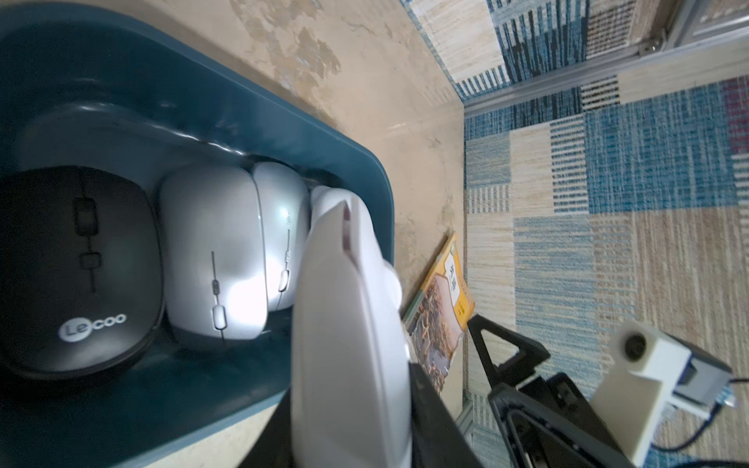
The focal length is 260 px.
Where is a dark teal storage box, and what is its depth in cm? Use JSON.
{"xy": [115, 101], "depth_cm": 13.5}
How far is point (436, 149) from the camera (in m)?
0.517
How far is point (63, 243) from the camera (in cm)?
11.1
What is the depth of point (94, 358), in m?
0.112
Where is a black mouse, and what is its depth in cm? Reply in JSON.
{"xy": [82, 277], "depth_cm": 11.2}
